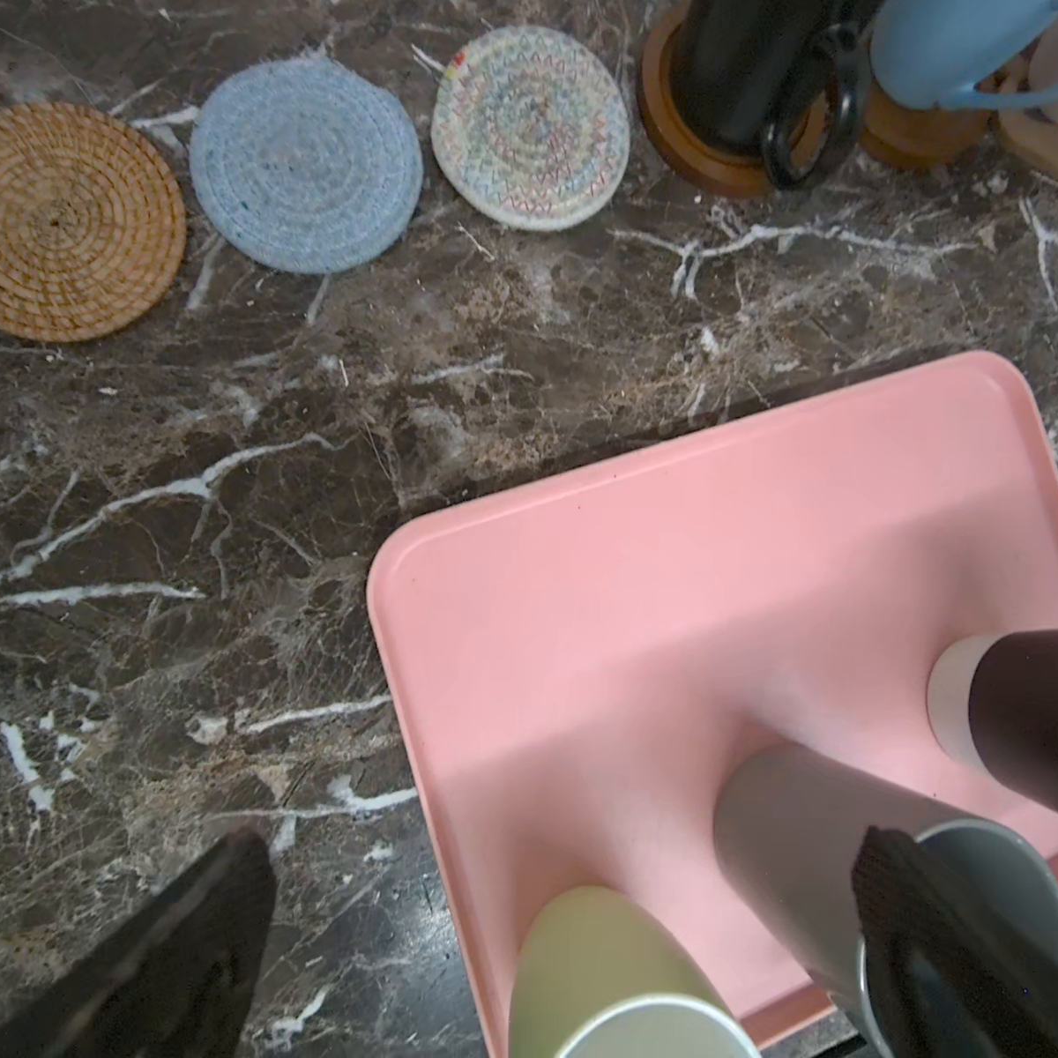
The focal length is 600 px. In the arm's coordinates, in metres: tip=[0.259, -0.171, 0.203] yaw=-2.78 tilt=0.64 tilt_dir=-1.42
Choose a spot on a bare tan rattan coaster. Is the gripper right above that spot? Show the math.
Bare tan rattan coaster: pixel (52, 219)
Where the gripper would land: (496, 712)
Gap right in the picture ~ -0.206 m
Gap up in the picture ~ 0.210 m
Picture right, in the arm's axes = (cos(yaw), sin(yaw)) = (cos(-2.78), sin(-2.78)) = (-0.935, -0.354)
Picture up, in the arm's axes = (-sin(yaw), cos(yaw)) = (0.354, -0.935)
Move = gap right * picture right + gap up * picture up = -0.206 * (-0.935, -0.354) + 0.210 * (0.354, -0.935) = (0.267, -0.123) m
Goal = tip + move = (0.259, -0.171) + (0.267, -0.123) = (0.526, -0.294) m
Distance to move = sqrt(0.267**2 + (-0.123)**2) = 0.294 m
Lined up (within 0.02 m)? 0.294 >= 0.02, so no
